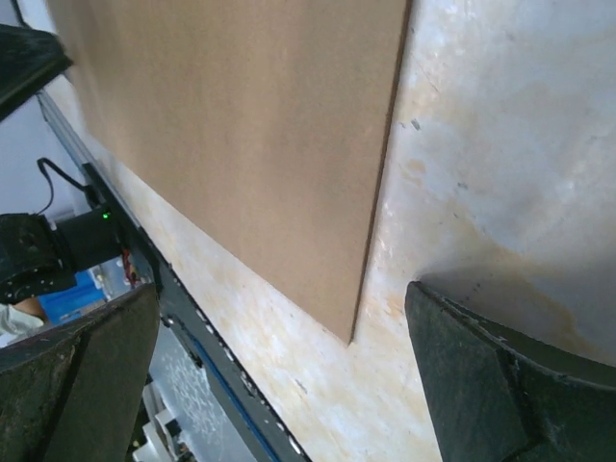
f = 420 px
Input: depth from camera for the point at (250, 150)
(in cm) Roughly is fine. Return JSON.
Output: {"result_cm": 20}
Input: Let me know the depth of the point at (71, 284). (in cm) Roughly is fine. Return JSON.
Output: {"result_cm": 45}
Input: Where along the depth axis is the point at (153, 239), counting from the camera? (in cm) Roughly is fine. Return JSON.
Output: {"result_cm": 42}
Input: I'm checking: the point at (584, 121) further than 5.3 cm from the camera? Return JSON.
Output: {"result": true}
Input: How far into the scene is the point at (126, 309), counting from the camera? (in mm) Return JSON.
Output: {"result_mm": 115}
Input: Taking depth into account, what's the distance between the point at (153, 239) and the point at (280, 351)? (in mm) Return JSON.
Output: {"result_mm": 218}
